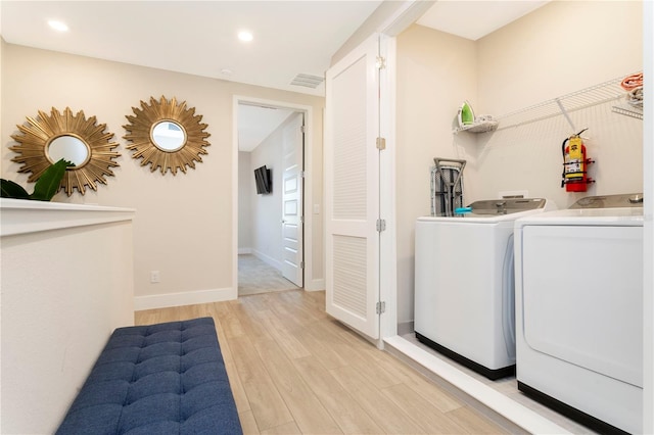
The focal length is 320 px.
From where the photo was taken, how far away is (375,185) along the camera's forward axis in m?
2.33

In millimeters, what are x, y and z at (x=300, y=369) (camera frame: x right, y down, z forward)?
(-168, 981, 2051)

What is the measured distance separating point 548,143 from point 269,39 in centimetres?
248

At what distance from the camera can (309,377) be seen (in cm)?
195

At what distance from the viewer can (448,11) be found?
2443mm

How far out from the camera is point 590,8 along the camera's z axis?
2100mm

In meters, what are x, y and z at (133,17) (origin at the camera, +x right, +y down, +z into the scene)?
(-1.57, -1.62, 2.58)

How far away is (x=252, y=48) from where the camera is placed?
3053mm

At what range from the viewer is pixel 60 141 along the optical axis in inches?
121

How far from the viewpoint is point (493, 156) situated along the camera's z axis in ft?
8.95

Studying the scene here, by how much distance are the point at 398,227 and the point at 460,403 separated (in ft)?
3.98

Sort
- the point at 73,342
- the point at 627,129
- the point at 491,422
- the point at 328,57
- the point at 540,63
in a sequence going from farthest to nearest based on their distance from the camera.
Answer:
the point at 328,57, the point at 540,63, the point at 627,129, the point at 491,422, the point at 73,342

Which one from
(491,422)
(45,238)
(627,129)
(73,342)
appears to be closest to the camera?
(45,238)

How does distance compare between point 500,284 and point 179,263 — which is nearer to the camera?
point 500,284

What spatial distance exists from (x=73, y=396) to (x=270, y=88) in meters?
3.68

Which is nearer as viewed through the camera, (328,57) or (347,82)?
(347,82)

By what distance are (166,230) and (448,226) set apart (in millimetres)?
2902

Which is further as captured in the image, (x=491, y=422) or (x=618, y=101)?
(x=618, y=101)

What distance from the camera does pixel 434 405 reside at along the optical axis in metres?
1.64

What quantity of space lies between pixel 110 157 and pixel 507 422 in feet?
12.6

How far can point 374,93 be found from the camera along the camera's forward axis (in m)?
2.34

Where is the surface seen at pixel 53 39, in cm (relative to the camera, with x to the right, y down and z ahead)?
(-247, -161, 287)

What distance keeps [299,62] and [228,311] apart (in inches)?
106
